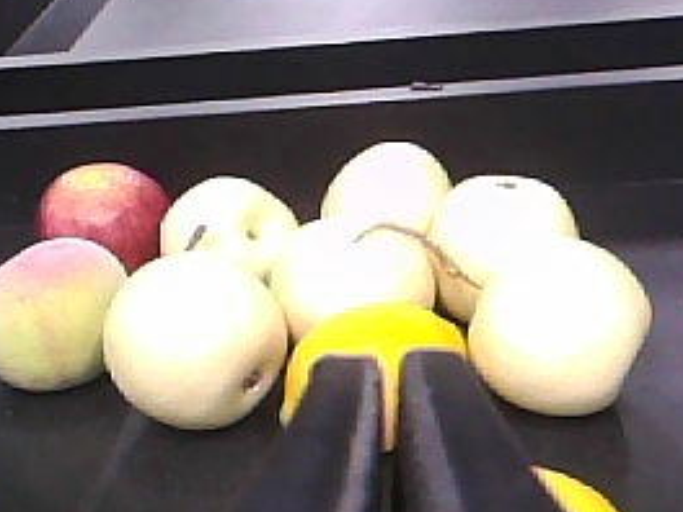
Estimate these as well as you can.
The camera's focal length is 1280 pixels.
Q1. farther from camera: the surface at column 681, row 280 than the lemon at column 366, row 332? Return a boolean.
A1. true

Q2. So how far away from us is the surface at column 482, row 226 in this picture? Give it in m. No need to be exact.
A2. 0.65 meters

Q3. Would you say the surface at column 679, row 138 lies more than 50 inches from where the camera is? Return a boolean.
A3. false

